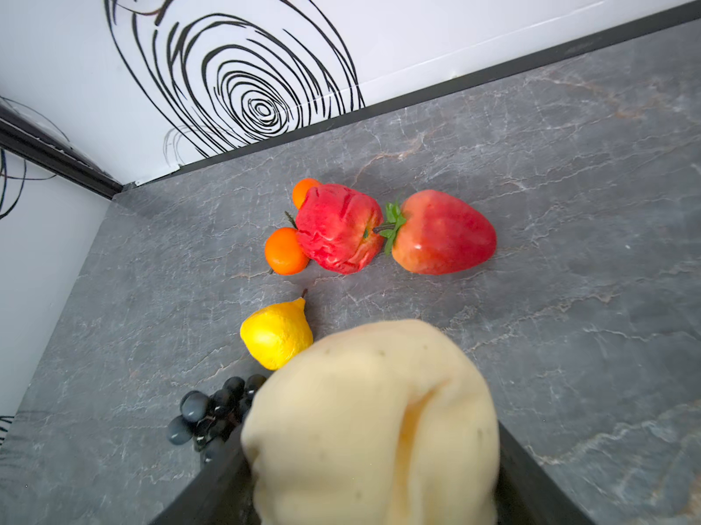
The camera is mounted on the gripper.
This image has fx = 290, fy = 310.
Comparing pixel 130,134 with pixel 533,428, the object at greater depth is pixel 130,134.
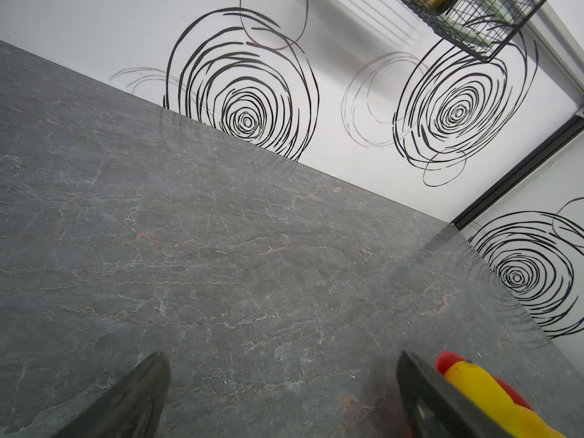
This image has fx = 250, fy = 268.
Comparing pixel 461,331 with pixel 256,254, the object at greater depth is pixel 461,331.
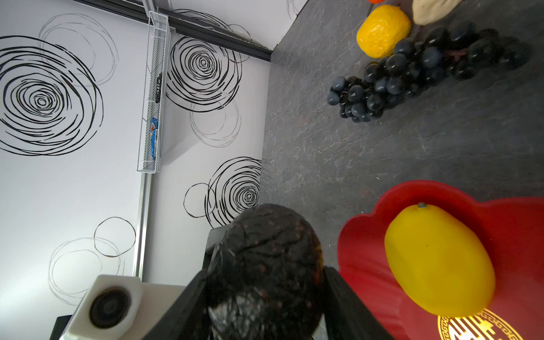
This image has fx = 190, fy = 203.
Comparing pixel 118,212 with pixel 384,314, the object at greater depth is pixel 118,212.
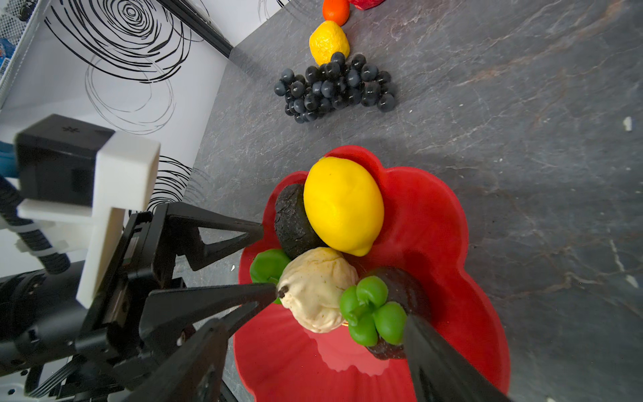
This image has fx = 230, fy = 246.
Comparing pixel 494,75 with pixel 274,286, the object at greater depth is pixel 494,75.
